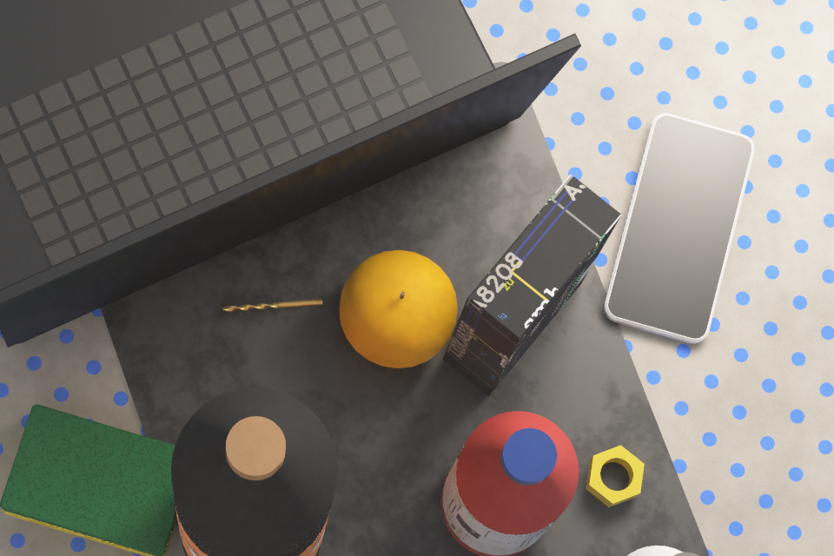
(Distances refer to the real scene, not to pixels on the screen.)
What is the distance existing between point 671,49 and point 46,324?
443mm

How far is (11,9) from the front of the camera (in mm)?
1638

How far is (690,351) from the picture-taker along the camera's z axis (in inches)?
64.26

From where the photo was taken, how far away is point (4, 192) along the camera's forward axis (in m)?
1.611

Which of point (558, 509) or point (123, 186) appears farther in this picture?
point (123, 186)

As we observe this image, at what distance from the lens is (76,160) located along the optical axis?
5.308 feet

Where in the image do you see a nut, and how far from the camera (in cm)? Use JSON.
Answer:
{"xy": [627, 463], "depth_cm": 159.7}

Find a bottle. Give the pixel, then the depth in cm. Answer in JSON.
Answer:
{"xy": [509, 484], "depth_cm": 143.8}

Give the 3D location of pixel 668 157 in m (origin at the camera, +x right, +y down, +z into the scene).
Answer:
(0.161, -0.077, 1.650)

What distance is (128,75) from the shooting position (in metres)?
1.634

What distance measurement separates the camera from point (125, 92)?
5.348 feet

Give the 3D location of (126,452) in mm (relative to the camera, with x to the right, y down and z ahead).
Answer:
(-177, 106, 1567)

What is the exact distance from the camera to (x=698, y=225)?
164.1 centimetres

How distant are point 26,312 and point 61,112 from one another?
20.6 centimetres

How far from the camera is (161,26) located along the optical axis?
5.389ft

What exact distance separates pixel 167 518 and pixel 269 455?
292 millimetres

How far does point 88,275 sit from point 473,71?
0.339 m
